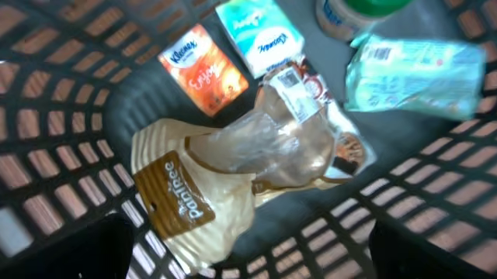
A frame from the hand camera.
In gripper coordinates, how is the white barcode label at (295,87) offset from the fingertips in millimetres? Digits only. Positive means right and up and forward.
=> (42, 14, 157)
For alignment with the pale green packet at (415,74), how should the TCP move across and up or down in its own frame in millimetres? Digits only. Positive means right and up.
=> (160, 24)
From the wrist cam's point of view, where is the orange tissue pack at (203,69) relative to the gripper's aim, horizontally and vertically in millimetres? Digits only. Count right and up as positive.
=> (-43, 28)
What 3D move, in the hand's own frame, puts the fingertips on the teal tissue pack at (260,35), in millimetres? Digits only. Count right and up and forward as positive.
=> (10, 57, 179)
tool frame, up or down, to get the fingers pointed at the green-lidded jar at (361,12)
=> up
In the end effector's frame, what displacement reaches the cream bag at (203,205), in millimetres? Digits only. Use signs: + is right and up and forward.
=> (-39, -71, 95)
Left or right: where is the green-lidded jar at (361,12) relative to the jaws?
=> right
